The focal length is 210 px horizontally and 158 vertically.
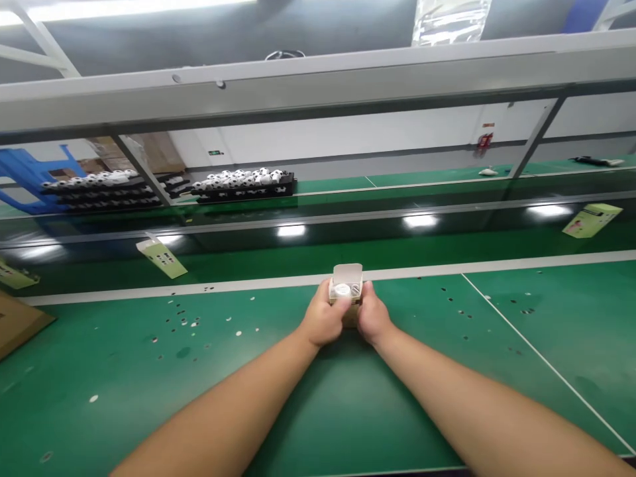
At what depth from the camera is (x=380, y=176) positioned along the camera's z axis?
1328 mm

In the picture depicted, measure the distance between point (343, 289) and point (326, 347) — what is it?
0.155 meters

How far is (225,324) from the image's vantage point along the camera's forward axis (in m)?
0.446

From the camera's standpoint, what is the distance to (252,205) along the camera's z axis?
49.75 inches

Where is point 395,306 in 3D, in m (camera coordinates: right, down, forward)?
(0.169, 0.195, 0.439)

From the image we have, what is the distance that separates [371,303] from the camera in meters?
0.327

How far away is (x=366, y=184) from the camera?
1292 millimetres

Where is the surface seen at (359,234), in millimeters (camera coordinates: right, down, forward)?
(339, -46, 1661)

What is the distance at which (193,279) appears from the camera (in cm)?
141.3

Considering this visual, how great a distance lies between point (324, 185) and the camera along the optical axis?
136.7 centimetres

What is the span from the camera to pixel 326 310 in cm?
31.7

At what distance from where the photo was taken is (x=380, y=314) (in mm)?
319

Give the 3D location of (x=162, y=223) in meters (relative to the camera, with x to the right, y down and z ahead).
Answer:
(-0.975, -0.127, 1.351)
